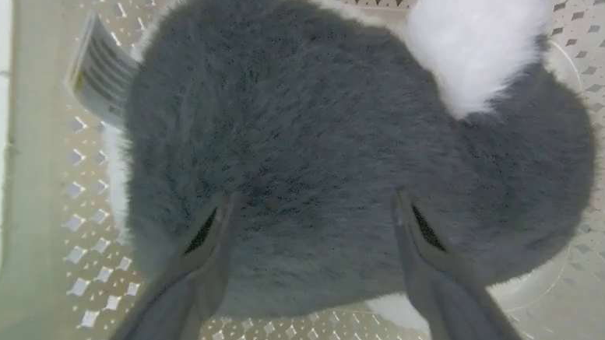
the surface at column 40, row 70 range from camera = 123 mm.
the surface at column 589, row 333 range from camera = 202 mm.
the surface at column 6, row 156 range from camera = 114 mm.
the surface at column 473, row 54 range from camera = 146 mm.
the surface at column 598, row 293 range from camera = 213 mm.
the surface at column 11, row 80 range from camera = 114 mm.
